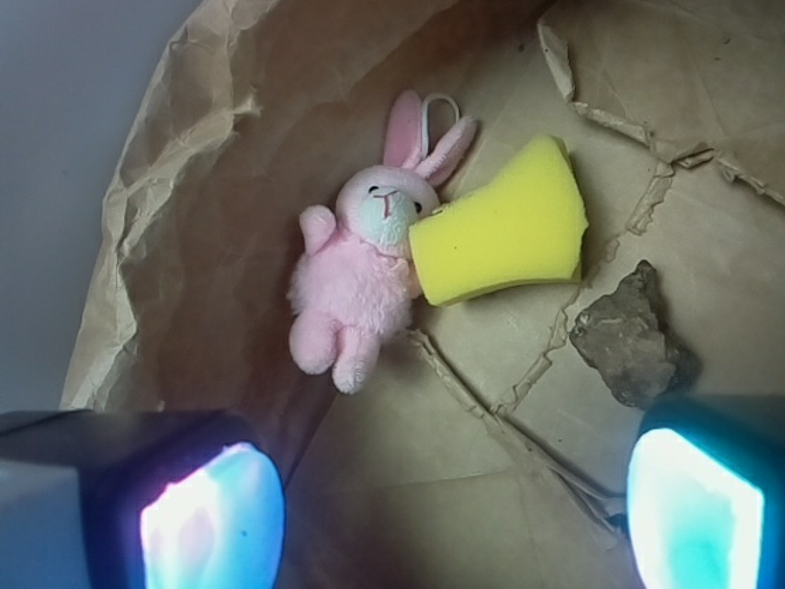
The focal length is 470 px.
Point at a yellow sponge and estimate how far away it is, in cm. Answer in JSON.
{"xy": [510, 222], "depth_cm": 13.4}
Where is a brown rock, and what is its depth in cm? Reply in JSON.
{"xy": [633, 342], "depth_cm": 12.0}
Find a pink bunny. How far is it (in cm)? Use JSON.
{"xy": [360, 281], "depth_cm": 15.1}
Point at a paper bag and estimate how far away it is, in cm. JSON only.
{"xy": [185, 187], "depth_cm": 11.5}
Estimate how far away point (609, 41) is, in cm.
15.6
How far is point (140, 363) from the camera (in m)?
0.107
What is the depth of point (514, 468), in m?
0.154
